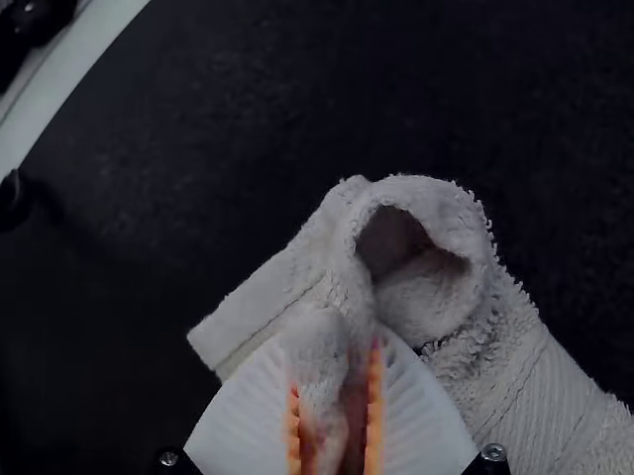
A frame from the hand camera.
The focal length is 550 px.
1. Let me know how far beyond the spot at pixel <403, 128> the spot at pixel <74, 232> sits along the viewing direction. In m, please. A rough figure will do.
About 0.12 m
2. From this vantage point, how far off is the spot at pixel <323, 31> (m)? A rough figure will do.
About 0.24 m
3. Which has the larger depth value, the spot at pixel <526, 230> or the spot at pixel <264, 210>?
The spot at pixel <264, 210>
4. What depth does the camera see the spot at pixel <377, 122> at (m)? A rough figure will do.
About 0.20 m
5. Could you estimate how far the spot at pixel <300, 90> is from the camera (m)? A rough figure will do.
About 0.23 m
